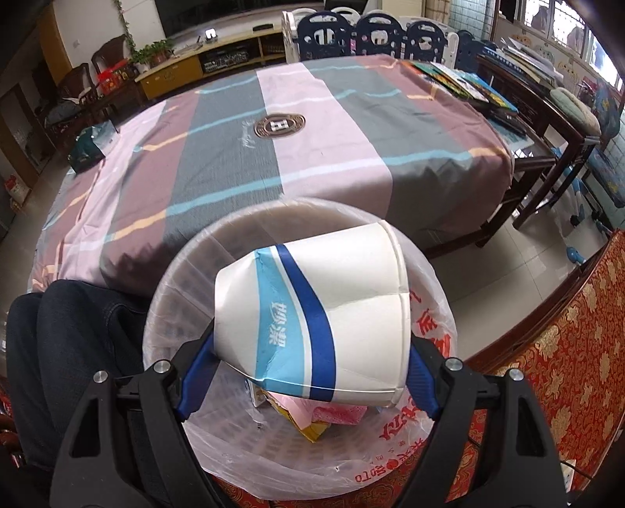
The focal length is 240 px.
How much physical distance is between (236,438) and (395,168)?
1.170ft

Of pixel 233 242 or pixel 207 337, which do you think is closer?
pixel 207 337

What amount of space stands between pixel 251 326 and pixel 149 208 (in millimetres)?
289

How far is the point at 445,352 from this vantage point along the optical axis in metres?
0.160

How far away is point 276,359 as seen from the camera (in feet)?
0.301

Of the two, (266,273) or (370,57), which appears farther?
(370,57)

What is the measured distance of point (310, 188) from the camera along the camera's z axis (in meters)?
0.266

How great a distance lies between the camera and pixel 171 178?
30.5cm

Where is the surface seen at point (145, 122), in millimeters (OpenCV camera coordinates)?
(-427, -341, 447)

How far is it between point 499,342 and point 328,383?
2.203ft

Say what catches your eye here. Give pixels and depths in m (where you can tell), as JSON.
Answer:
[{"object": "dented white paper cup", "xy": [324, 313], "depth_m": 0.098}, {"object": "red patterned chair", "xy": [577, 352]}, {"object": "open trash bin", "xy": [184, 266], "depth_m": 0.223}]

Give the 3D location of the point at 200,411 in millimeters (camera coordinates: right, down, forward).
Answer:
(-108, 156, 182)

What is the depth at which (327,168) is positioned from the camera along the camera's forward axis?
11.05 inches

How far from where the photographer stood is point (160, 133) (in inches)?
15.27

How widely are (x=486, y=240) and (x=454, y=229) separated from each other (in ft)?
1.550

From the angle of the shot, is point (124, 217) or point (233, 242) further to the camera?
point (124, 217)

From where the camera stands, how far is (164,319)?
20.3cm

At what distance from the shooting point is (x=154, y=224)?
26.3cm
